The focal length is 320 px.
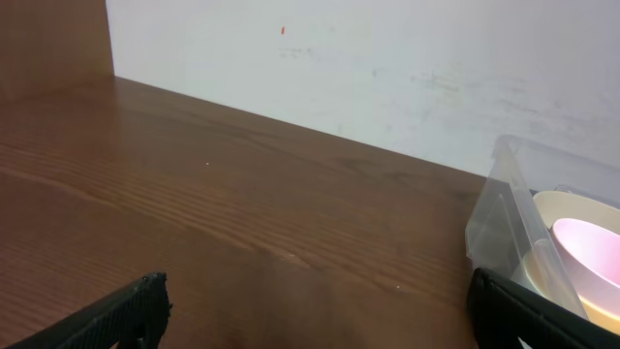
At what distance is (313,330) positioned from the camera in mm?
265

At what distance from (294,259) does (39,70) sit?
532mm

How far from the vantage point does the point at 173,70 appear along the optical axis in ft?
2.056

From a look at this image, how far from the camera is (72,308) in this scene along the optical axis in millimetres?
238

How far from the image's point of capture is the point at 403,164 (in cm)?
57.8

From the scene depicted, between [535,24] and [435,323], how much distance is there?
1.567 ft

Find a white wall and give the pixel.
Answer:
(388,67)

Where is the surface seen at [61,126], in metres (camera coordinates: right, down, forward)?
(-0.361, -0.070, 0.449)

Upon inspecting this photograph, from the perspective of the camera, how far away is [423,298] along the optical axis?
321 millimetres

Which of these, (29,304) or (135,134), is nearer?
(29,304)

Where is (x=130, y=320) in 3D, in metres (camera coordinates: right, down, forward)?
(-0.045, 0.036, 0.077)

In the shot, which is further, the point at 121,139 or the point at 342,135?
the point at 342,135

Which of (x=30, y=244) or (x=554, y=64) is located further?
(x=554, y=64)

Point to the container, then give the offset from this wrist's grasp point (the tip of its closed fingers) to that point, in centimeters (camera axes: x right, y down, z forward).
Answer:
(499, 218), offset (19.4, 1.1, 22.7)

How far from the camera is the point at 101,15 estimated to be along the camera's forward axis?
23.20 inches

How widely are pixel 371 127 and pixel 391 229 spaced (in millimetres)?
259

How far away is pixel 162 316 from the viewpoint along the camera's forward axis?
93mm

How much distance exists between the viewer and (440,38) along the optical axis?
0.515m

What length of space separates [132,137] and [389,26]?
1.454ft
